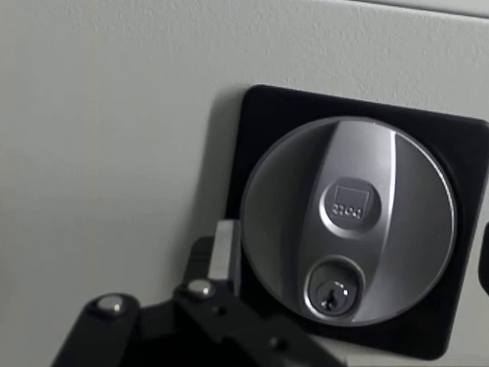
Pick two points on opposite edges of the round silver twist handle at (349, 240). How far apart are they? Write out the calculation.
Real size ≈ 7.2 cm
Edges: (349, 117), (349, 326)
Apparent size = 326 - 117 = 209 px
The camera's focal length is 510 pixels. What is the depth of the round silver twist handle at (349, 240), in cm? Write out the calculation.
Depth = focal length · real size / apparent size = 510 · 7.2 / 209 = 17.6 cm
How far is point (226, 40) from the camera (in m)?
0.18
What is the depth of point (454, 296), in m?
0.18
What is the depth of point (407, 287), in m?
0.18
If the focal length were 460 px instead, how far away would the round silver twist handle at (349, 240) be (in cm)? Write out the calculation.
Depth = focal length · real size / apparent size = 460 · 7.2 / 209 = 15.8 cm
